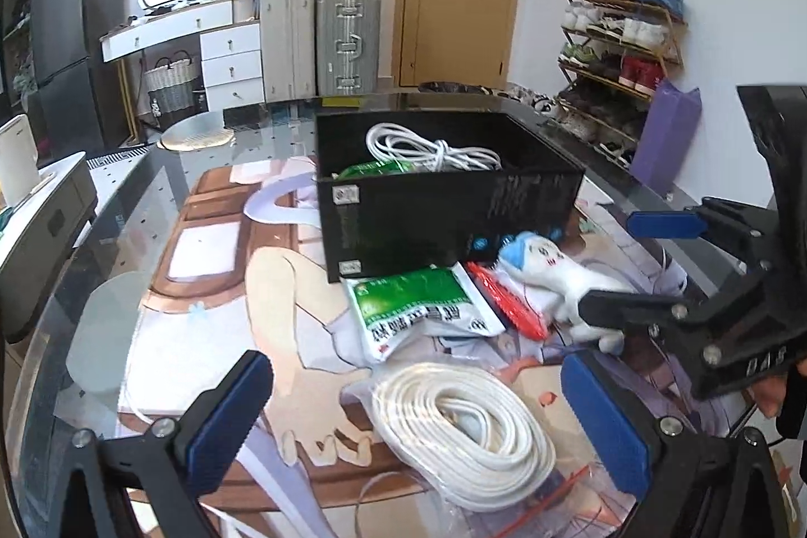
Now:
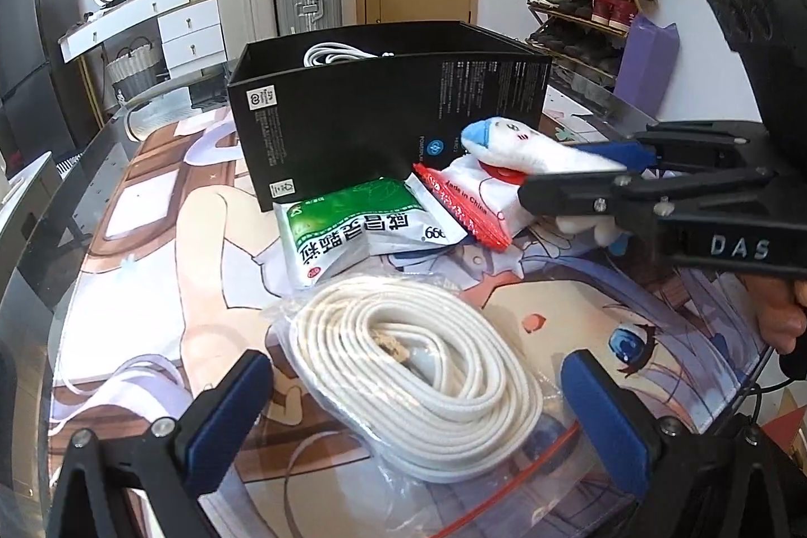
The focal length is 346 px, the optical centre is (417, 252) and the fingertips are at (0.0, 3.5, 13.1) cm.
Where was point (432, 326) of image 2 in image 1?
[481, 402]
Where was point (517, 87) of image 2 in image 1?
[554, 193]
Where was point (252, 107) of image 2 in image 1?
[336, 201]
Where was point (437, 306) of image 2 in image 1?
[485, 388]
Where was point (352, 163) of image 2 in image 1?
[412, 253]
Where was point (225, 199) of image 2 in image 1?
[292, 264]
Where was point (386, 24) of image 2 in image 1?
[441, 111]
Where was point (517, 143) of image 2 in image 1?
[546, 268]
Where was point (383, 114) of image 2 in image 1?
[443, 216]
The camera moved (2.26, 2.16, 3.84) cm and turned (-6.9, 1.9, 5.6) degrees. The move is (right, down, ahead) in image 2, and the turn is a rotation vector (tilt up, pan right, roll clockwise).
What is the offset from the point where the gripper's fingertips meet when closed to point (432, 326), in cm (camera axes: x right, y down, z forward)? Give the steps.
Same point in image 1: (481, 402)
Lens distortion: too large to triangulate
Estimated depth ≈ 10.9 cm
Right of the camera = (x - centre x) × depth / focal length = (432 - 417) × 10.9 / 346 = 0.5 cm
Down from the camera = (y - centre y) × depth / focal length = (326 - 252) × 10.9 / 346 = 2.3 cm
From the fingertips = (right, down, depth) - fingertips = (0.5, 2.3, 10.9) - (0.0, 3.5, 13.1) = (0.5, -1.2, -2.2) cm
If I closed now, would that point be between the fingertips? maybe
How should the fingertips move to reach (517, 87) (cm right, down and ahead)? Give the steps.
Same point in image 1: (554, 193)
Lens distortion: too large to triangulate
Estimated depth ≈ 17.4 cm
Right of the camera ≈ 5.6 cm
Down from the camera ≈ -9.4 cm
From the fingertips = (right, down, depth) - fingertips = (5.6, -9.4, 17.4) - (0.0, 3.5, 13.1) = (5.6, -12.9, 4.3) cm
If I closed now, would that point be between the fingertips? no
